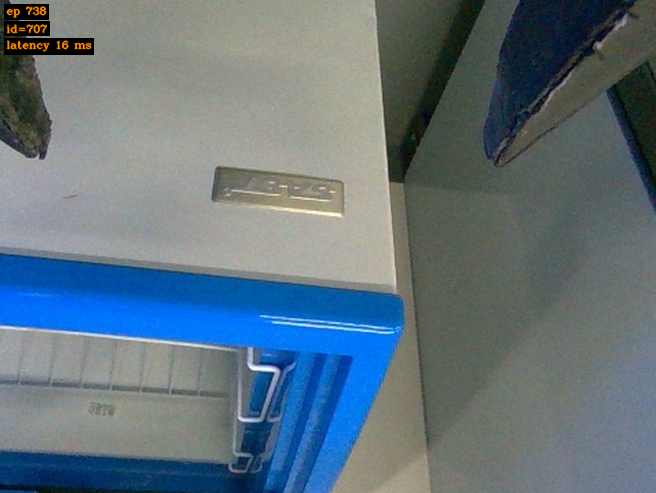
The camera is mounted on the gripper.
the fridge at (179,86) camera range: 13.2 inches.
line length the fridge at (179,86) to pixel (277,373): 7.5 inches.
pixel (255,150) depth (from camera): 12.5 inches.
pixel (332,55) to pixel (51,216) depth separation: 4.2 inches.
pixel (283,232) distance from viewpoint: 11.5 inches.
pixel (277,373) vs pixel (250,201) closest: Pixel (250,201).
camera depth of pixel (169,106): 12.8 inches.
